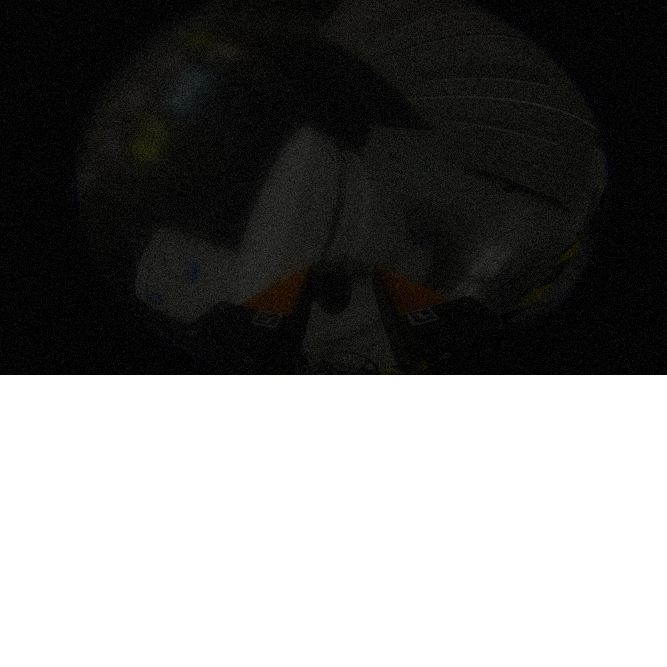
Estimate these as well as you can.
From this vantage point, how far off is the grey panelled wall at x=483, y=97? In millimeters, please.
approximately 164mm

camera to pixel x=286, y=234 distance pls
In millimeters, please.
approximately 137mm

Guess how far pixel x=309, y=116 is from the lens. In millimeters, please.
approximately 981mm

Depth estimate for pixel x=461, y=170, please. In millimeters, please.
approximately 506mm

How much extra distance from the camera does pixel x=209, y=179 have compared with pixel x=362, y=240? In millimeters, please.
approximately 719mm

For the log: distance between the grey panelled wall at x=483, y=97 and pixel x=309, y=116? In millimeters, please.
approximately 948mm

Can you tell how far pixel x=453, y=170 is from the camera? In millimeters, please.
approximately 534mm

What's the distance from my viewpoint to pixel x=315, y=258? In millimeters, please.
approximately 144mm

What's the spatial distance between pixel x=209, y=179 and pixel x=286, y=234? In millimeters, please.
approximately 1013mm

